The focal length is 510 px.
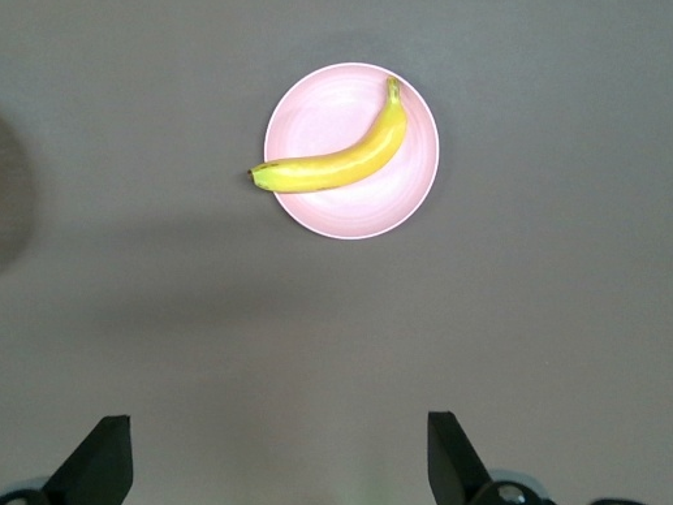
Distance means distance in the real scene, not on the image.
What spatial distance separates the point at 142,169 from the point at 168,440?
0.36 meters

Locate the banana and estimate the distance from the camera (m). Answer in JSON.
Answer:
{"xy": [336, 162], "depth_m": 0.558}

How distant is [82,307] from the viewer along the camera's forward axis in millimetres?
624

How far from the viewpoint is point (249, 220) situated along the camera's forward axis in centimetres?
60.7

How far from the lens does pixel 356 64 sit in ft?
1.80

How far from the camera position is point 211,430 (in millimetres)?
668

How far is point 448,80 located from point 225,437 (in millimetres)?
533

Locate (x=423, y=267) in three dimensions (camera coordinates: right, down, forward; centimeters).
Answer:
(10.7, 1.8, 62.8)

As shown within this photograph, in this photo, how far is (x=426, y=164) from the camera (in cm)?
58.4

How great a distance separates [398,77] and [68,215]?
425 millimetres

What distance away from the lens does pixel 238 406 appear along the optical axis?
2.171ft

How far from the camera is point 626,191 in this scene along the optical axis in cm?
61.5

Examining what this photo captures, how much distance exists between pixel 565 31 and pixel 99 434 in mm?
621

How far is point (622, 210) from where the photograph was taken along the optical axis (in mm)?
620

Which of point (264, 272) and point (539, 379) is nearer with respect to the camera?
point (264, 272)

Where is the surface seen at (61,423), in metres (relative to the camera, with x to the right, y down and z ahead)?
(-0.368, 0.229, 0.659)

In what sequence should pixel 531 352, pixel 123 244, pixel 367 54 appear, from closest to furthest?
pixel 367 54, pixel 123 244, pixel 531 352

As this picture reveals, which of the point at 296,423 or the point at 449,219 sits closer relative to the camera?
the point at 449,219
